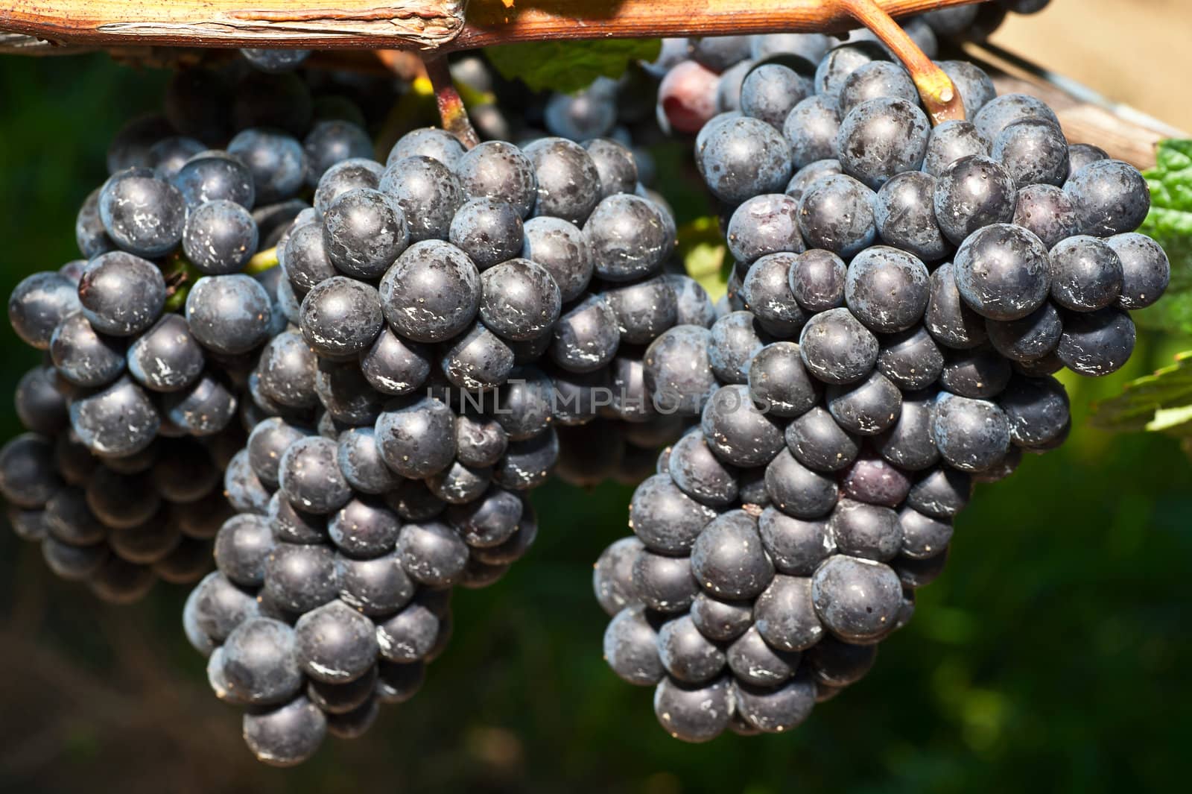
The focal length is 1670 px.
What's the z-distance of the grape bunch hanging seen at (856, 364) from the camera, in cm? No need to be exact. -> 27 centimeters.
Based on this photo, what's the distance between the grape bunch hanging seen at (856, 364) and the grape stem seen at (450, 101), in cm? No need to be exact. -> 9 centimeters.
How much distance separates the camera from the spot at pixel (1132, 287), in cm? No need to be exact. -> 27 centimeters.
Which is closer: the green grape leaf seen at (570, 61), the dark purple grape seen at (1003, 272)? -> The dark purple grape.
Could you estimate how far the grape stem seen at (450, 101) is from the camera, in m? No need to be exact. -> 0.30 meters.
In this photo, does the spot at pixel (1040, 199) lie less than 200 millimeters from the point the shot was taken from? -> No.
